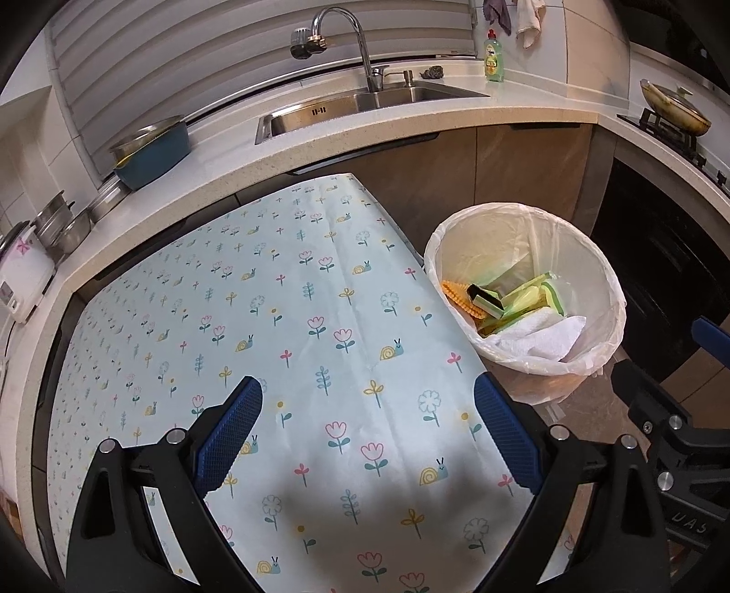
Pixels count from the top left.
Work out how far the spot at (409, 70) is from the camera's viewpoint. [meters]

0.716 meters

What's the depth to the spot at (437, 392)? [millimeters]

185 millimeters

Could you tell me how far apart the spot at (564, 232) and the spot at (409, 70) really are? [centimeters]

79.6 centimeters

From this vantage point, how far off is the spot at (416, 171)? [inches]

20.9 inches

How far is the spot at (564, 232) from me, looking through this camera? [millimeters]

310 millimeters

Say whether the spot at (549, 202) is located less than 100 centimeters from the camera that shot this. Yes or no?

Yes

